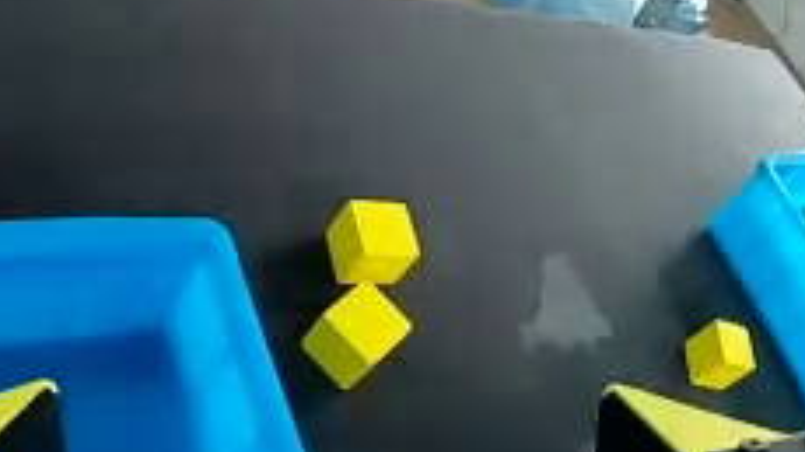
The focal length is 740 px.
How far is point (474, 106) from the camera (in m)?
0.478
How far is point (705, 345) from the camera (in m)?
0.388
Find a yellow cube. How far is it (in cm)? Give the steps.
Pixel: (358, 324)
Endpoints: (322, 367), (391, 298)
Span in the image = √((391 − 322)² + (367 − 298)²) = 98 px
True span ≈ 4.2 cm
Depth = focal length × true span ÷ span in the image = 740 × 4.2 ÷ 98 = 31.7 cm
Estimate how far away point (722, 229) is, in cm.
48.1
